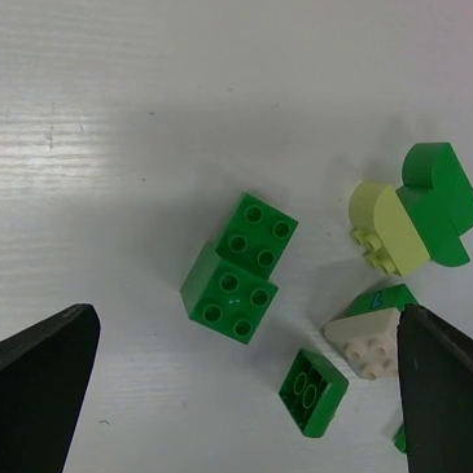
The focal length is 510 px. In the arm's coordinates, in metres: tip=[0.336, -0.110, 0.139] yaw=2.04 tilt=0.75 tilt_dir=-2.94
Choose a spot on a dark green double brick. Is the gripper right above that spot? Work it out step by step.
Dark green double brick: at (311, 393)
Spot straight below the gripper: (182, 256)
Offset right in the image ≈ 0.066 m
Offset up in the image ≈ -0.073 m
Image right, in the arm's axes = (cos(yaw), sin(yaw)) = (cos(2.04), sin(2.04)) = (-0.452, 0.892)
Image up, in the arm's axes = (-sin(yaw), cos(yaw)) = (-0.892, -0.452)
Move = offset right × image right + offset up × image up = 0.066 × (-0.452, 0.892) + (-0.073) × (-0.892, -0.452) = (0.035, 0.092) m
New position = tip + move = (0.336, -0.110) + (0.035, 0.092) = (0.371, -0.018) m
Distance to move = √(0.035² + 0.092²) = 0.098 m
Lined up (within 0.02 m)? 0.098 ≥ 0.02, so no
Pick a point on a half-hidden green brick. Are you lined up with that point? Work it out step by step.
Half-hidden green brick: at (226, 297)
Spot straight below the gripper: (182, 256)
Offset right in the image ≈ 0.015 m
Offset up in the image ≈ -0.012 m
Image right, in the arm's axes = (cos(yaw), sin(yaw)) = (cos(2.04), sin(2.04)) = (-0.452, 0.892)
Image up, in the arm's axes = (-sin(yaw), cos(yaw)) = (-0.892, -0.452)
Move = offset right × image right + offset up × image up = 0.015 × (-0.452, 0.892) + (-0.012) × (-0.892, -0.452) = (0.004, 0.019) m
New position = tip + move = (0.336, -0.110) + (0.004, 0.019) = (0.340, -0.091) m
Distance to move = √(0.004² + 0.019²) = 0.019 m
Lined up (within 0.02 m)? 0.019 < 0.02, so yes
